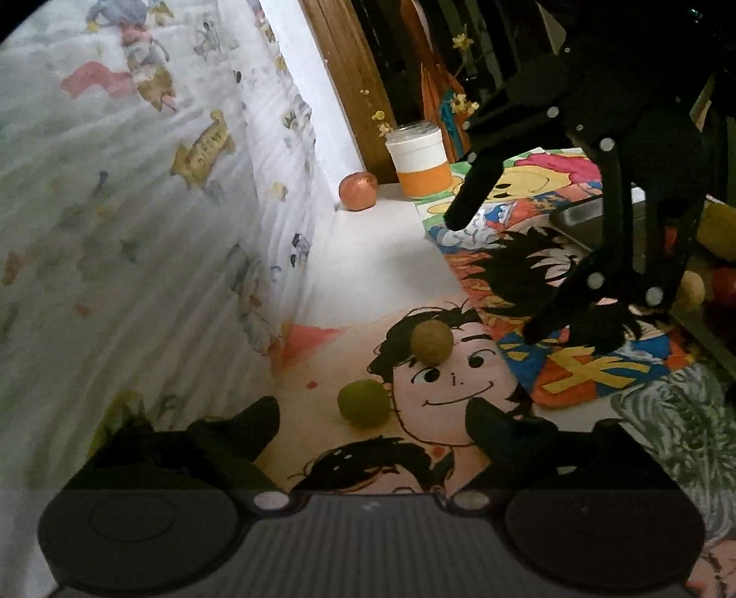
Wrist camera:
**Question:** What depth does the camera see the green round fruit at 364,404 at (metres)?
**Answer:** 0.173 metres or so.

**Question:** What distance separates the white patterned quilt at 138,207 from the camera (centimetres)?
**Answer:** That's 9.3 centimetres.

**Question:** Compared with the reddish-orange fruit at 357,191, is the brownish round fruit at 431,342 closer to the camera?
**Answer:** yes

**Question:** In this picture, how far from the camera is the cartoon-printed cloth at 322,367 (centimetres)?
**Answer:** About 22.7 centimetres from the camera.

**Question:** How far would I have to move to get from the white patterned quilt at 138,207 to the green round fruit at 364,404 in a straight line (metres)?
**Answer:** 0.139 metres or so.

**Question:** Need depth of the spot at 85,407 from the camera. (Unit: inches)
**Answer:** Around 2.4 inches.

